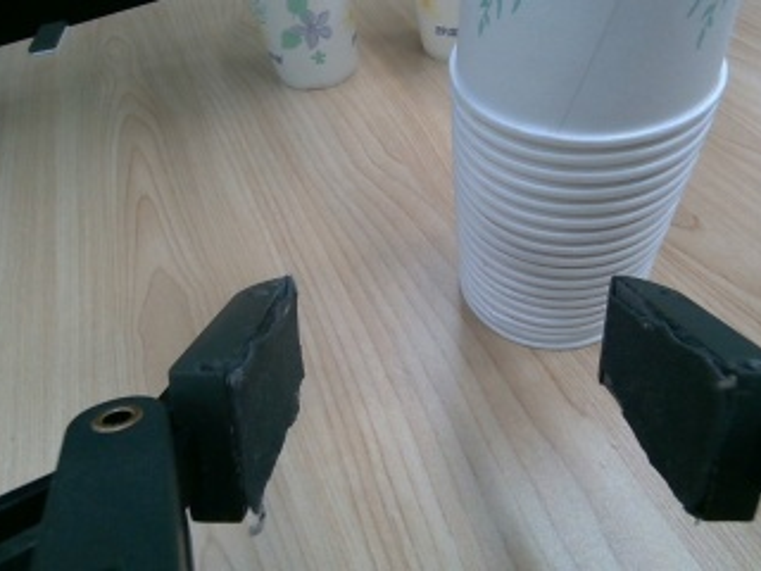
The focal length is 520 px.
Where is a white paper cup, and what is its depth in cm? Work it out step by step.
Pixel: (307, 27)
Edges: (267, 44), (355, 44)
Apparent size = 355 - 267 = 88 px
Physical size ≈ 5.2 cm
Depth = focal length × physical size / apparent size = 520 × 5.2 / 88 = 30.7 cm
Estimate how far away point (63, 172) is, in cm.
29.6
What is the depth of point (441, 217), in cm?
24.1
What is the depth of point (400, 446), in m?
0.176
